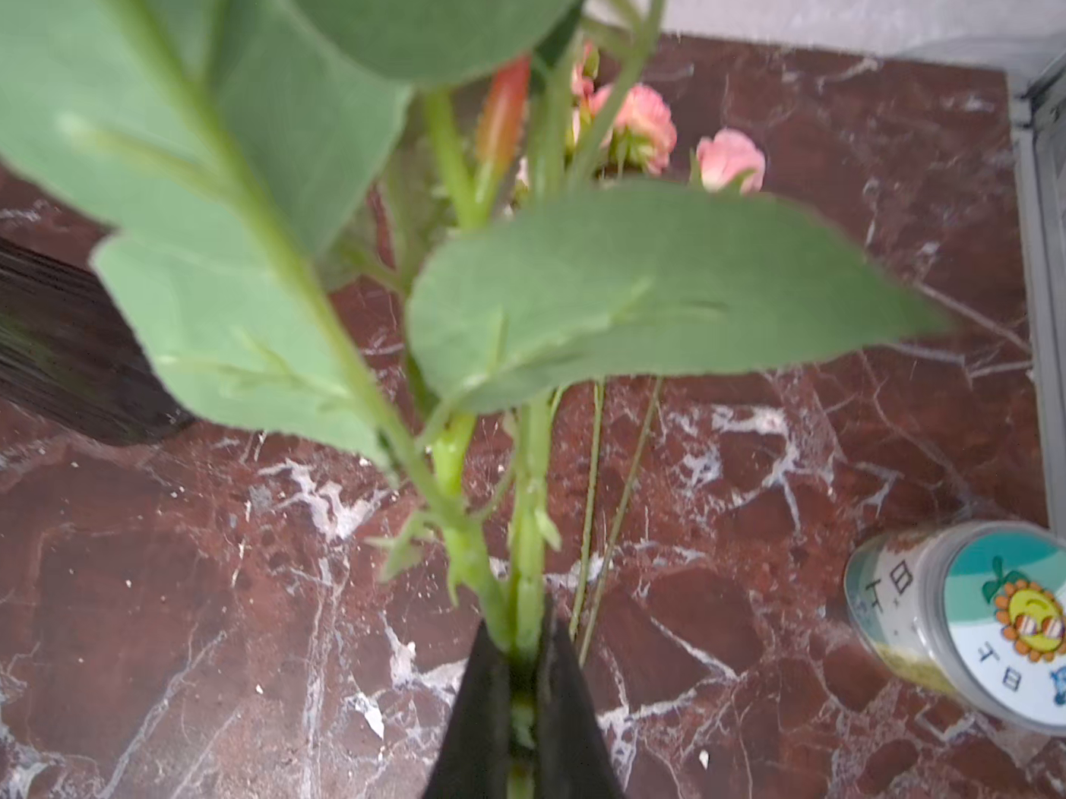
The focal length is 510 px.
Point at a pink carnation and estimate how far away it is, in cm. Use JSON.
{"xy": [729, 155], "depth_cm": 37.9}
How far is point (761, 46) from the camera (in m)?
0.466
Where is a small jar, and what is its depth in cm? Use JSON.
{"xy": [982, 611], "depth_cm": 24.3}
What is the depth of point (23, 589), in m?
0.358
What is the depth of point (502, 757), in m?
0.066
